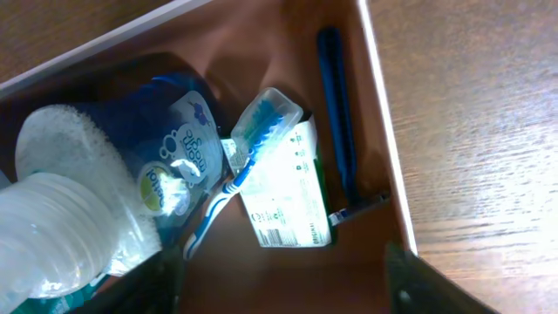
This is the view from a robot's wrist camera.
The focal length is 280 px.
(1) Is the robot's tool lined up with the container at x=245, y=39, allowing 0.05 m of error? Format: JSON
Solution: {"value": false}
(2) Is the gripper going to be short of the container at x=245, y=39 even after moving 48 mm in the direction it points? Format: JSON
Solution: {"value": true}
